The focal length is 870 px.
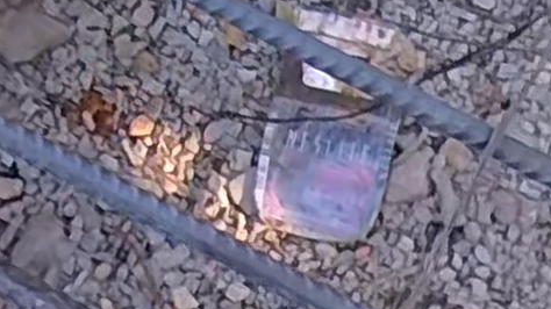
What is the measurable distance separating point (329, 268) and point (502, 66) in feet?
0.51

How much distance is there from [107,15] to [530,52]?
24.7cm

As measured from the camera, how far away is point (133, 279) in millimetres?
475

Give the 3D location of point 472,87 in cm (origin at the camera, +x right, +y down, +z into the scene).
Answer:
(11.3, -3.9, 50.1)

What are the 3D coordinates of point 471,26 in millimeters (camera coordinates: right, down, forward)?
(114, -75, 507)

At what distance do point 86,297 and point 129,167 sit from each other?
0.242 ft

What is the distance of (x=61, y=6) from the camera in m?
0.50

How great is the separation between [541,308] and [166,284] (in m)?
0.21

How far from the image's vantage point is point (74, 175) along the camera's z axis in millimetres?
274

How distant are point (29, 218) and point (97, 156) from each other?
49 millimetres

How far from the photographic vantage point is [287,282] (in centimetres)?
27.5

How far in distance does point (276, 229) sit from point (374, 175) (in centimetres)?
6.2

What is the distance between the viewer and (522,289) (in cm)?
48.6

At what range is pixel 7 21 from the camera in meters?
0.49

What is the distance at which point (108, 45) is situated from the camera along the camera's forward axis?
0.49m

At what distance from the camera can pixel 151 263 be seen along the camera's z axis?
18.67 inches

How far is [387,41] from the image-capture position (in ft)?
1.63

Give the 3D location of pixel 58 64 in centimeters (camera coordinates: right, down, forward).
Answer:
(-12.3, -5.1, 48.9)
